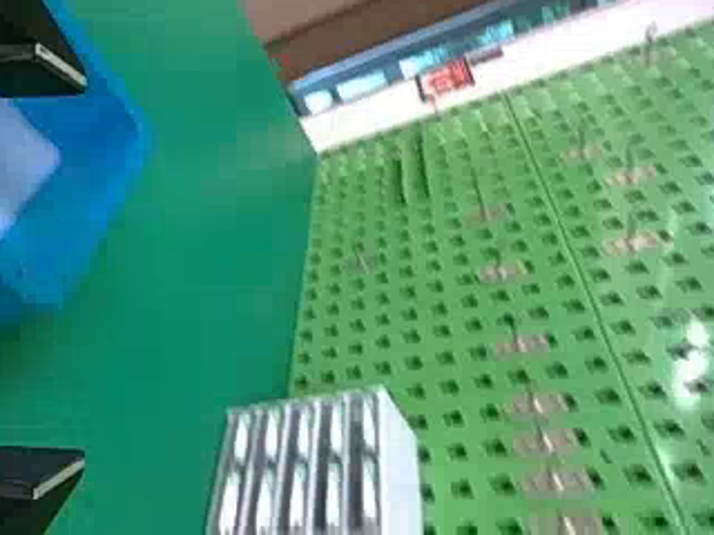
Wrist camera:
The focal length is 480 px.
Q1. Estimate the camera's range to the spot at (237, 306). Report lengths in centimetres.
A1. That's 73.6 centimetres.

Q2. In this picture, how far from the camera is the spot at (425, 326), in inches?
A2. The spot at (425, 326) sits about 32.4 inches away.

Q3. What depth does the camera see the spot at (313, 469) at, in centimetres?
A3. 54.6 centimetres, roughly.

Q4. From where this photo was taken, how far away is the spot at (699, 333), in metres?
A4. I'd say 0.661 metres.

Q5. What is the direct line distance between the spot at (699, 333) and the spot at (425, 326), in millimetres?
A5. 371 millimetres or so.

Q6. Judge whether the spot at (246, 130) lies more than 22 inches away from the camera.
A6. Yes

